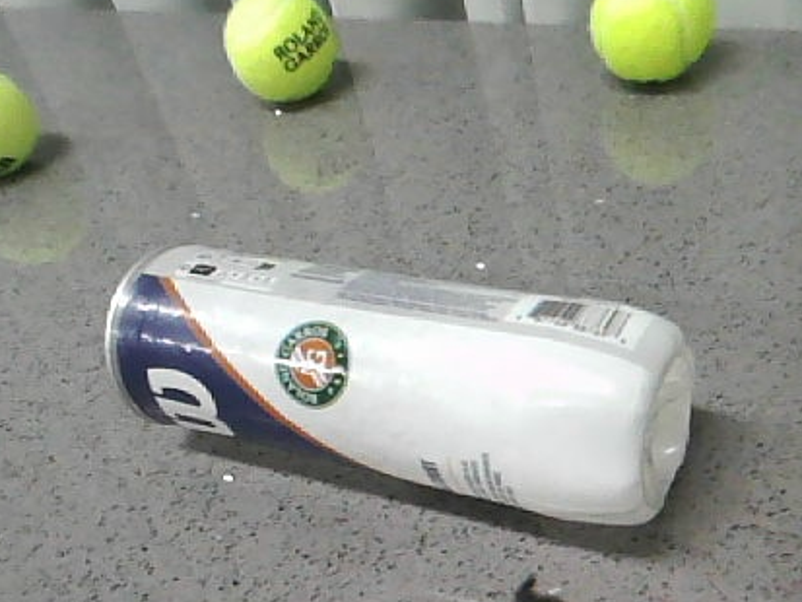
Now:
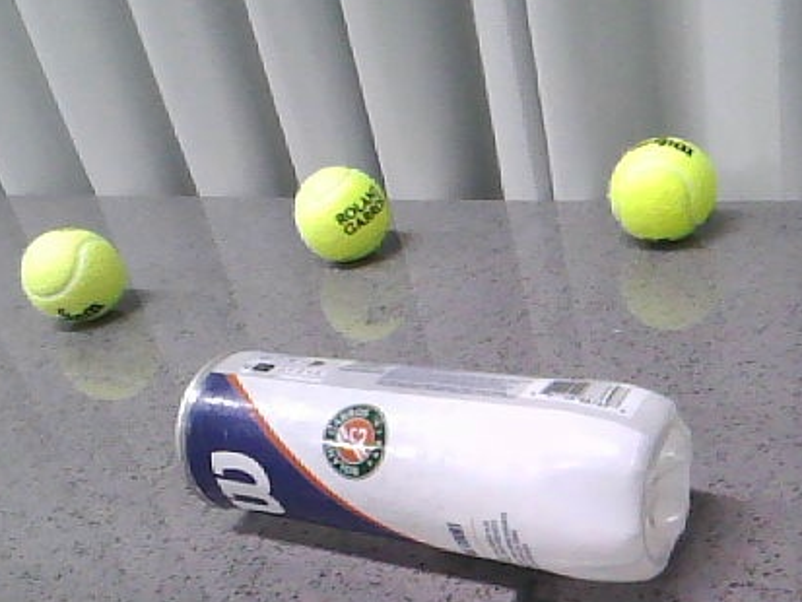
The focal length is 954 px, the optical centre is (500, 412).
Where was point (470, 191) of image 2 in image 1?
[428, 8]
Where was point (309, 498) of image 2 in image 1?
[263, 424]
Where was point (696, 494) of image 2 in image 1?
[693, 415]
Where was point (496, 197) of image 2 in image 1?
[457, 16]
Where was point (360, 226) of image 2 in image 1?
[302, 61]
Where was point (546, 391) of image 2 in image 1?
[534, 314]
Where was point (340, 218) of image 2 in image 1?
[279, 52]
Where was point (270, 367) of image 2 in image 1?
[211, 270]
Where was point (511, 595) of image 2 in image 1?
[492, 535]
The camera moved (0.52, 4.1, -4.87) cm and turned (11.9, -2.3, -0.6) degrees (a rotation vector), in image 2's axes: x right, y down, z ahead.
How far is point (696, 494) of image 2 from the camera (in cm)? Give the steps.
Match in image 1: (693, 415)
Lens distortion: small
Without the rotation = (693, 415) rotated by (-11.9, 2.3, 0.6) degrees = (737, 619)
Parallax in y = 619 - 494 = 125 px
Pixels from centre = 619 - 412 = 207 px
Depth = (focal length × move down - pixels from centre × move ahead) / parallax = (954 × 4.1 - 207 × (-4.87)) / 125 = (3911.4 - (-1008.09)) / 125 = 4919.49 / 125 = 39.4 cm
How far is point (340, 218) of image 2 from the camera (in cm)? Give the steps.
Match in image 1: (279, 52)
Lens distortion: small
Without the rotation = (279, 52) rotated by (-11.9, 2.3, 0.6) degrees = (332, 265)
Parallax in y = 265 - 218 = 47 px
Pixels from centre = 265 - 412 = -147 px
Depth = (focal length × move down - pixels from centre × move ahead) / parallax = (954 × 4.1 - (-147) × (-4.87)) / 47 = (3911.4 - 715.89) / 47 = 3195.51 / 47 = 68.0 cm
